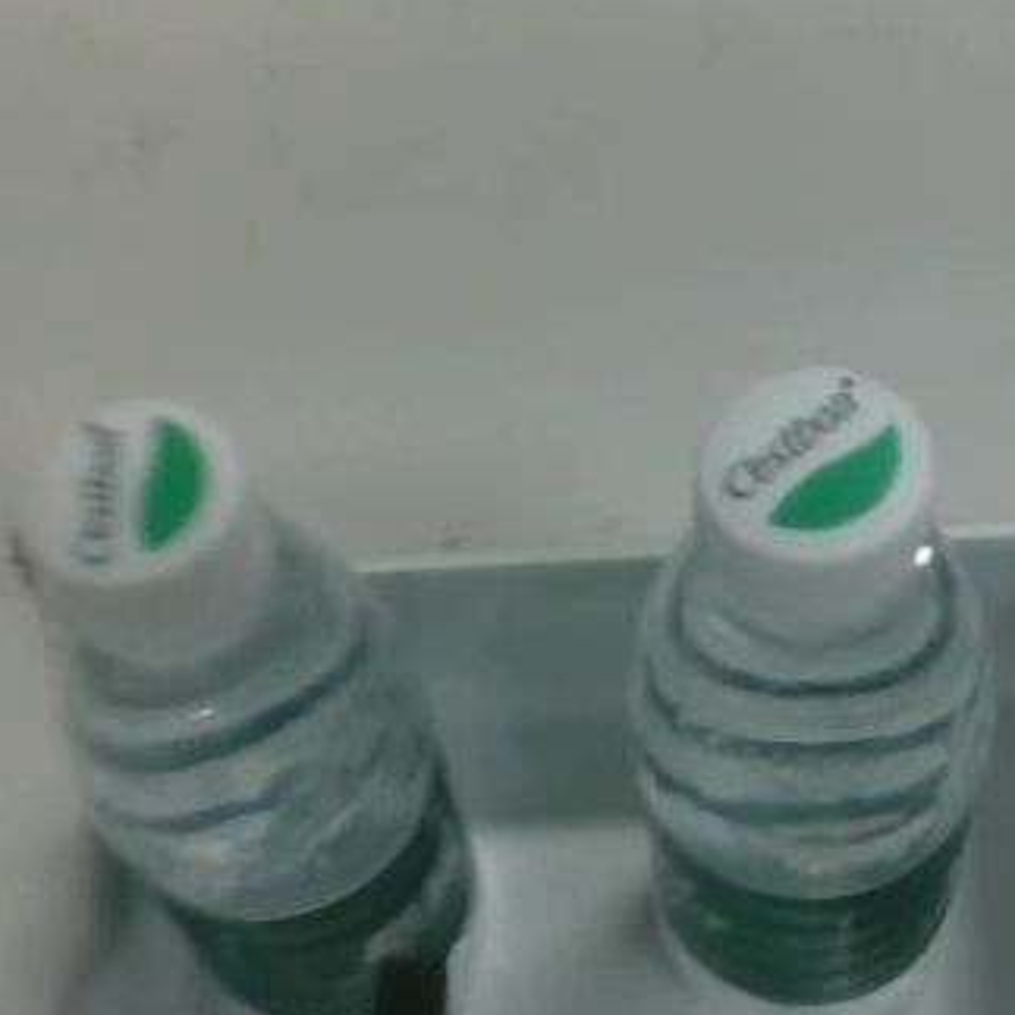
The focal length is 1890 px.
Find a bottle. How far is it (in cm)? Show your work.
Position in the image: (256, 758)
Endpoints: (80, 776), (397, 646)
Size in pixels = √((397 - 80)² + (776 - 646)²) = 343 px
Actual size ≈ 5.4 cm
Distance = focal length · actual size / size in pixels = 1890 · 5.4 / 343 = 29.8 cm
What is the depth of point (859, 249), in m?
0.502
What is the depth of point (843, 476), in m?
0.258
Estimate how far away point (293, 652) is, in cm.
28.2
